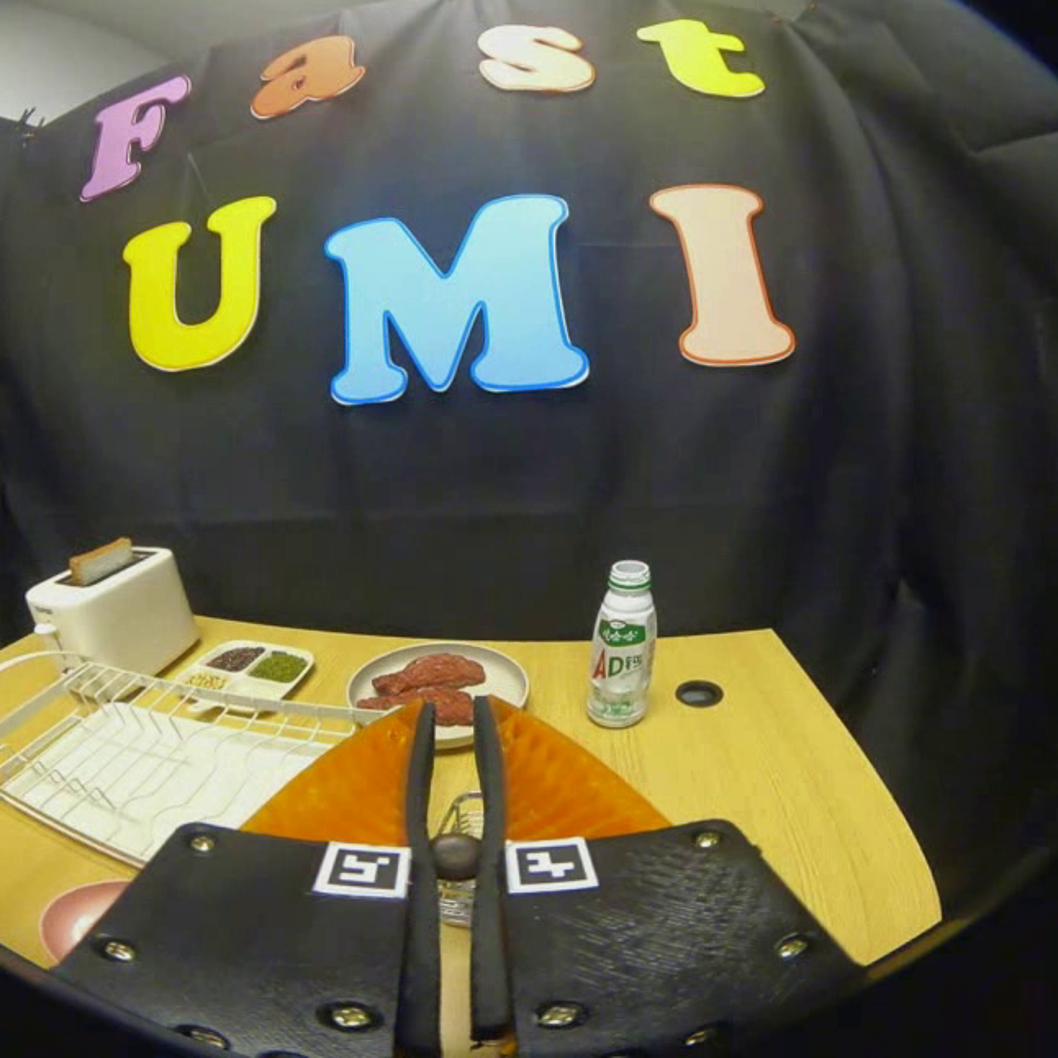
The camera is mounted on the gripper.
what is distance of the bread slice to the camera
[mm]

about 569mm

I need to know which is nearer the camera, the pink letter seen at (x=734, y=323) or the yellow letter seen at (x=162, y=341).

the pink letter

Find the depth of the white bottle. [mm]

about 443mm

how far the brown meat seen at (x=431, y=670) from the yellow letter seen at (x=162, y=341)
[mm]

about 711mm

